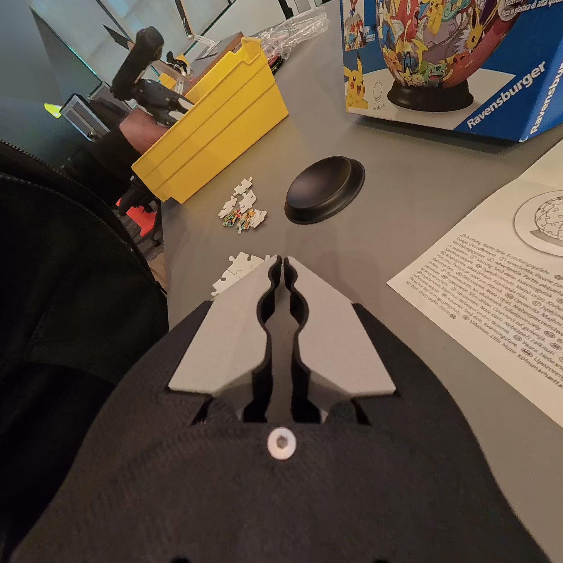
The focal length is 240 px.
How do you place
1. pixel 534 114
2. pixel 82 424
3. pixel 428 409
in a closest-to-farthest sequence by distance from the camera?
pixel 428 409, pixel 534 114, pixel 82 424

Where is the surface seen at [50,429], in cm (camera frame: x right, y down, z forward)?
(-18.3, 11.7, 18.7)

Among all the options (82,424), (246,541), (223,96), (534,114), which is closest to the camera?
(246,541)

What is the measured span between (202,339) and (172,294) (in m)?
0.265

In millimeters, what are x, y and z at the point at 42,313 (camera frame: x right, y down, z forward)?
(-203, 27, 201)

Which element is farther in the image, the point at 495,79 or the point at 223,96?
the point at 223,96

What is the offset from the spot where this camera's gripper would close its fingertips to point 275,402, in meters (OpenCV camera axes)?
(-0.005, 0.098, 0.010)

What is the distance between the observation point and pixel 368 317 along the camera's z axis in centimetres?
8.8

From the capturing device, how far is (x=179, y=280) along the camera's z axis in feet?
1.060

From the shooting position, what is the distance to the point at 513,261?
0.129 meters

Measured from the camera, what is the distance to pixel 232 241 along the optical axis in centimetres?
30.0

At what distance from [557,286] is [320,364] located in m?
0.131

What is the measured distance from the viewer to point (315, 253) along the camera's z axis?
0.213 metres

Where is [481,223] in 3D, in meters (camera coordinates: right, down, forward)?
(0.125, -0.036, 0.148)

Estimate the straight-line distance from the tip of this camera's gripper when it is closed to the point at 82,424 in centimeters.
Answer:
22.6

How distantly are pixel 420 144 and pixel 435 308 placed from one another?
160mm

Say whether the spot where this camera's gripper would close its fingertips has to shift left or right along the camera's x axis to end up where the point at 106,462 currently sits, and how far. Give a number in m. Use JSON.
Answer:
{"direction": "left", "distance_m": 0.037}

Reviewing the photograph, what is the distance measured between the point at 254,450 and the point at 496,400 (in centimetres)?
12.0

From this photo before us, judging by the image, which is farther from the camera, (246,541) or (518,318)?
(518,318)

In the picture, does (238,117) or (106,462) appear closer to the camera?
(106,462)

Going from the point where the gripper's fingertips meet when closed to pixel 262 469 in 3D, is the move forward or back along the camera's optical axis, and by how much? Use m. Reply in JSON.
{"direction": "back", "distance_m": 0.107}

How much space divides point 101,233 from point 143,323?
0.112 m

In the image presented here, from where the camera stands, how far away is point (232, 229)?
1.041 ft

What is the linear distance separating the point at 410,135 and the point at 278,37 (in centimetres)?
67.7

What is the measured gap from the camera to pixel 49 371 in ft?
0.632

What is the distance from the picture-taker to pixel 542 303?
4.51 inches

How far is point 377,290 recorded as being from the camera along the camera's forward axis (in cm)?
16.4
